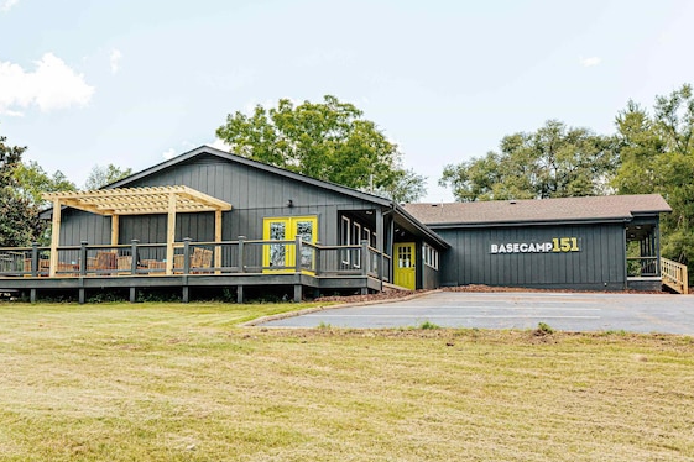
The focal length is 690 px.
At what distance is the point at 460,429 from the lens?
16.4 feet

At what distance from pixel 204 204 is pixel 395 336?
1058cm

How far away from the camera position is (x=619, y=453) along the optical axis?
4.58m

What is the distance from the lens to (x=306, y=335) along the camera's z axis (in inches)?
360

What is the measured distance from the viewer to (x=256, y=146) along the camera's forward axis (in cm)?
3752

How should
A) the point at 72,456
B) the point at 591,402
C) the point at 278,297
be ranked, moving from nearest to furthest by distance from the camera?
the point at 72,456 → the point at 591,402 → the point at 278,297

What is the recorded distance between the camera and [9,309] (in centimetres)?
1513

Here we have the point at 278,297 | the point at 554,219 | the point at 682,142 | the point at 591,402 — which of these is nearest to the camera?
the point at 591,402

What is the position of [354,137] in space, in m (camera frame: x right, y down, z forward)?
(0.39, -4.91, 36.60)

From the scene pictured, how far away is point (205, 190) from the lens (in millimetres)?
19277

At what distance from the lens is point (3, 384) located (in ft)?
20.0

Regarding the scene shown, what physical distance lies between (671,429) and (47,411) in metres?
4.63

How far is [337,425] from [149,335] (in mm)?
4893

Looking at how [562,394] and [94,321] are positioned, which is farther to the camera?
[94,321]

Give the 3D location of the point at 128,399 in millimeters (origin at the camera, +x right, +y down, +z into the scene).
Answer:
(-1774, 1368, 5558)

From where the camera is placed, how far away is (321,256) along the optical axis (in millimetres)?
17450

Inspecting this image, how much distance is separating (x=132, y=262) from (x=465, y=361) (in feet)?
36.6

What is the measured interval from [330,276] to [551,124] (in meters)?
33.6

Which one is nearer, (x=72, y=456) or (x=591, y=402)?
(x=72, y=456)

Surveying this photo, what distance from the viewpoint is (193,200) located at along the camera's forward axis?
17771mm

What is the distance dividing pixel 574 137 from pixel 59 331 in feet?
134

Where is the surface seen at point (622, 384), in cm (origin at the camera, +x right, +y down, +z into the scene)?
(248, 139, 630)

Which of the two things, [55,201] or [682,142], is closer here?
[55,201]
